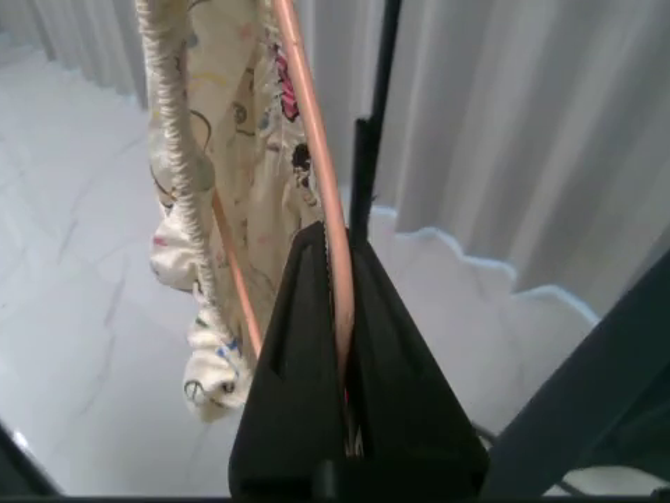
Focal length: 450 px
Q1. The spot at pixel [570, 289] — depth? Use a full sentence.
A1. The range from the camera to the spot at pixel [570, 289] is 139.1 cm.

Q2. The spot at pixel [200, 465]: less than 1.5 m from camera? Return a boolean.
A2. true

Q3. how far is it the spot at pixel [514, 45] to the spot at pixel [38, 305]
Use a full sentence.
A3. The segment joining the spot at pixel [514, 45] and the spot at pixel [38, 305] has a length of 147.6 cm.

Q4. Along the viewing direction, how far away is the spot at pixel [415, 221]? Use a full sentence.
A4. The distance from the camera to the spot at pixel [415, 221] is 156.6 cm.

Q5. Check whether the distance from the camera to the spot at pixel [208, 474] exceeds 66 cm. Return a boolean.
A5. true

